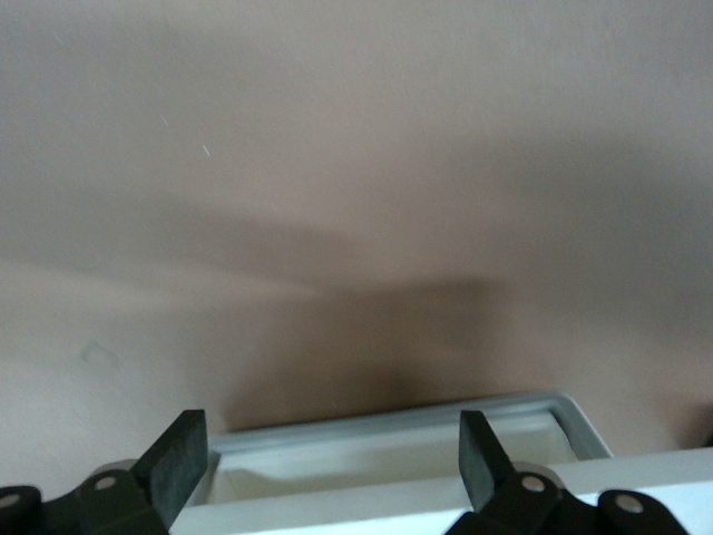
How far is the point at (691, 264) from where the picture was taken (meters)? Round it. 0.28
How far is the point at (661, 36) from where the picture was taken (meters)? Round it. 0.21
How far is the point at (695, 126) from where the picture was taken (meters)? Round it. 0.23
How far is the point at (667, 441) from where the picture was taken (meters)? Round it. 0.35
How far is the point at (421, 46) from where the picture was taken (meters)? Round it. 0.21
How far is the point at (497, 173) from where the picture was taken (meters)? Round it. 0.25
